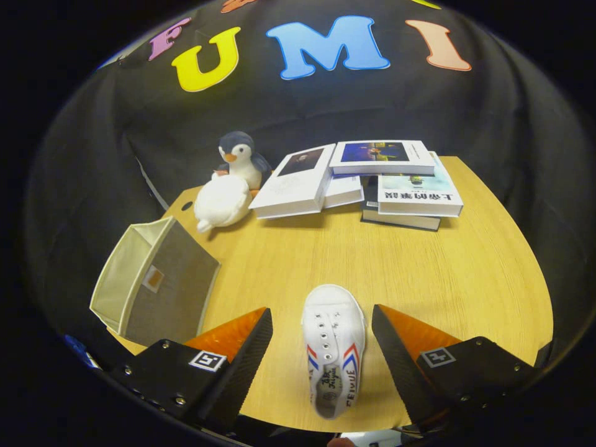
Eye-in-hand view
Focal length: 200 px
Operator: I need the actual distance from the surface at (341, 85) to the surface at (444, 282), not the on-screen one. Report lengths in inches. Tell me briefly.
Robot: About 26.1 inches apart.
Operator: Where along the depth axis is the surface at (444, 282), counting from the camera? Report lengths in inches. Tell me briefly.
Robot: Roughly 10.1 inches from the viewpoint.
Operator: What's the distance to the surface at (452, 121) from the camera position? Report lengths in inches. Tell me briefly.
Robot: Close to 17.4 inches.
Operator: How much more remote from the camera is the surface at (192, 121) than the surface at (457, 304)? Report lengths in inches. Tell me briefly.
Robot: 17.3 inches, approximately.
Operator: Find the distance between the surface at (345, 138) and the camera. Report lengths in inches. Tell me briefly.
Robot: Looks like 24.9 inches.
